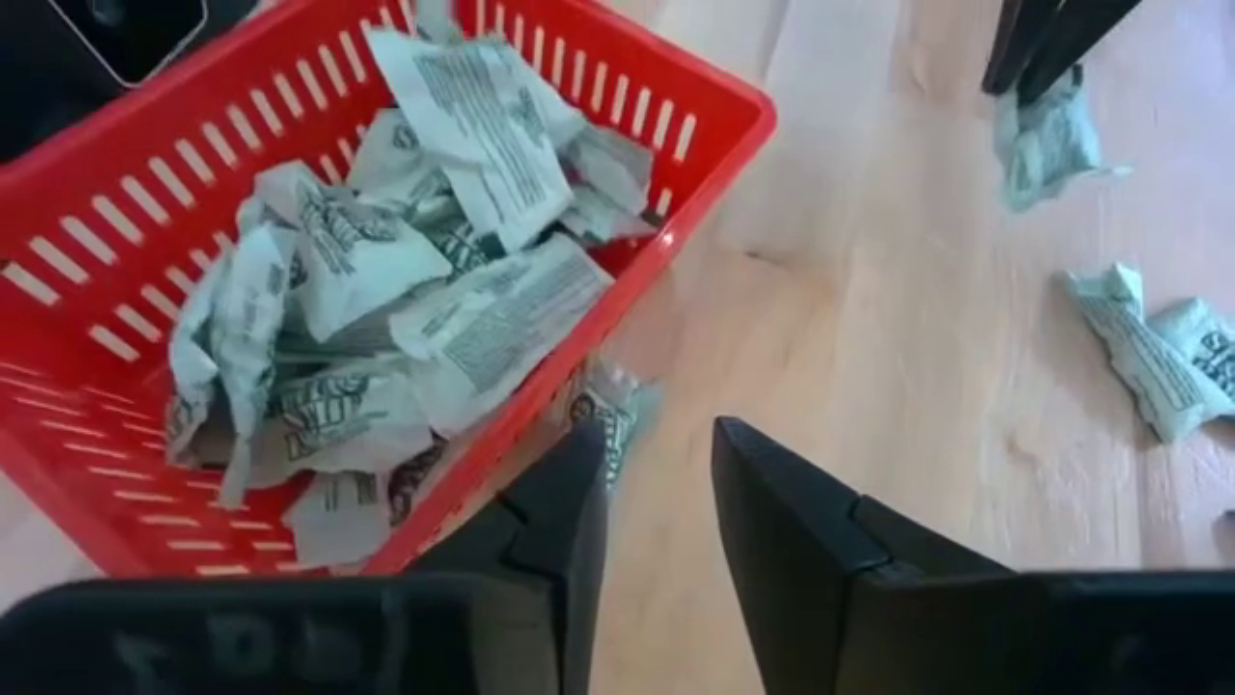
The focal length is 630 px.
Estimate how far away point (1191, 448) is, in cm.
17.6
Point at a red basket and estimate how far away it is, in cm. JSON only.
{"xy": [122, 195], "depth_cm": 12.9}
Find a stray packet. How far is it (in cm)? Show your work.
Location: (1181, 398)
Edge pixels: (1091, 279), (1199, 425)
Apparent size = √((1199 - 1091)² + (425 - 279)²) = 182 px
True size ≈ 4.9 cm
Distance = focal length × true size / apparent size = 630 × 4.9 / 182 = 17.0 cm
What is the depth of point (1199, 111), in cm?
24.0
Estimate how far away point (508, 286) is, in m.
0.144
